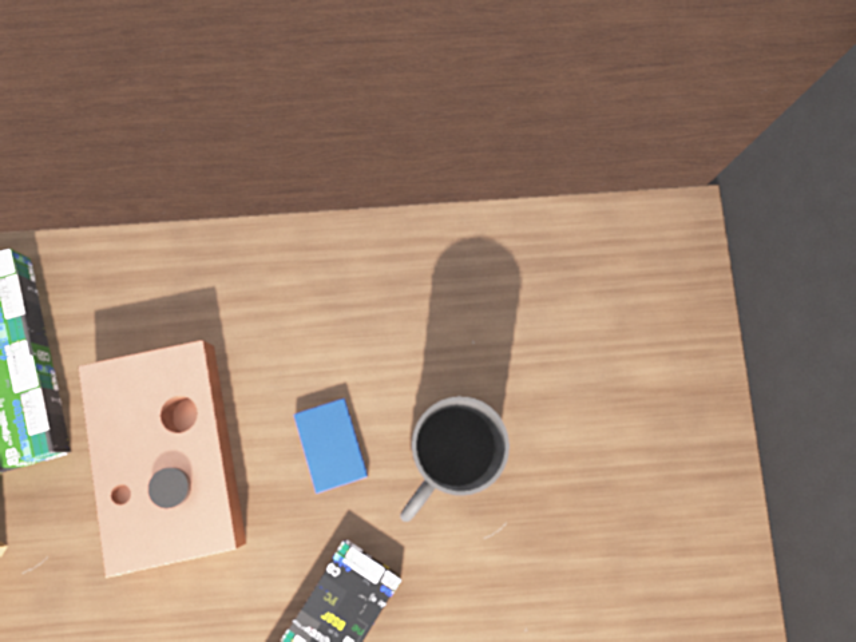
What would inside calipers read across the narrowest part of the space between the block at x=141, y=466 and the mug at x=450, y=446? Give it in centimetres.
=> 13.7
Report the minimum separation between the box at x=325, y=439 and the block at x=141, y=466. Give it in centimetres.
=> 6.1
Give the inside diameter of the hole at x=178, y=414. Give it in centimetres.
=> 3.2
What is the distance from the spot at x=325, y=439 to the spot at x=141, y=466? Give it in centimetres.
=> 15.3
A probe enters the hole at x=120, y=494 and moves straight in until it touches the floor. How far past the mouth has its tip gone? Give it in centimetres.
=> 1.3
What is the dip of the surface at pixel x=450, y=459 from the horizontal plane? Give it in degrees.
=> 0
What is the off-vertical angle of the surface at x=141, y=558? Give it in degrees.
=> 90
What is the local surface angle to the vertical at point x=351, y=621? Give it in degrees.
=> 90
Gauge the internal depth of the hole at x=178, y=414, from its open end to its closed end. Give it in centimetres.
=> 3.2
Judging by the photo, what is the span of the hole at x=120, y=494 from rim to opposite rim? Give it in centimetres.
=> 1.7
